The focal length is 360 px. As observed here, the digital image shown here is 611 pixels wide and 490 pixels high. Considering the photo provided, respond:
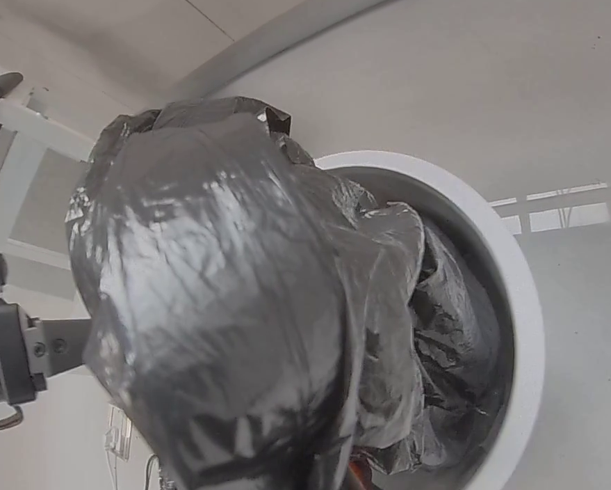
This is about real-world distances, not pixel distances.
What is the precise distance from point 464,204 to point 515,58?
40.6 centimetres

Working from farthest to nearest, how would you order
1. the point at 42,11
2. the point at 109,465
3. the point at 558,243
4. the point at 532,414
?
the point at 109,465, the point at 42,11, the point at 558,243, the point at 532,414

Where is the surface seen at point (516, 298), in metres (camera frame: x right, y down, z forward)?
(0.091, 0.023, 0.141)

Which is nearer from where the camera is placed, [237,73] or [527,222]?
[527,222]

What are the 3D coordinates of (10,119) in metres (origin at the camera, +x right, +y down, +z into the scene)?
(-0.320, -0.140, 0.309)

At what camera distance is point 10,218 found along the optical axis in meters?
0.36

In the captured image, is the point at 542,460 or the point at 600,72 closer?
the point at 542,460

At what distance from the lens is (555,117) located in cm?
36.9

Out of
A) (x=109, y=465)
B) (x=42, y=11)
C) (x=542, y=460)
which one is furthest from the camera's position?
(x=109, y=465)

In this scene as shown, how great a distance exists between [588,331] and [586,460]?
124 mm

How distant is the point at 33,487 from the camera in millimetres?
925

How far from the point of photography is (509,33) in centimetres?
43.5

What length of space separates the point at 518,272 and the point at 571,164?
30.8cm

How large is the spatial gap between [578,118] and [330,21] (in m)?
0.50

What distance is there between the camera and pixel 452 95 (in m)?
0.46

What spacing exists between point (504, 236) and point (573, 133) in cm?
32.6

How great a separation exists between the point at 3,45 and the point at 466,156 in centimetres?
97.7

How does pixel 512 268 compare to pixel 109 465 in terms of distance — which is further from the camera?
pixel 109 465

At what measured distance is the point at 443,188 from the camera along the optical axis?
0.567 ft

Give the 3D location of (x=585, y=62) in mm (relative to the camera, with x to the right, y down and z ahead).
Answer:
(356, -233, 359)

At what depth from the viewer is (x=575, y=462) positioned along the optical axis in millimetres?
258

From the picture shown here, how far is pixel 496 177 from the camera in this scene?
1.299ft

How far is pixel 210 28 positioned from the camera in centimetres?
62.4
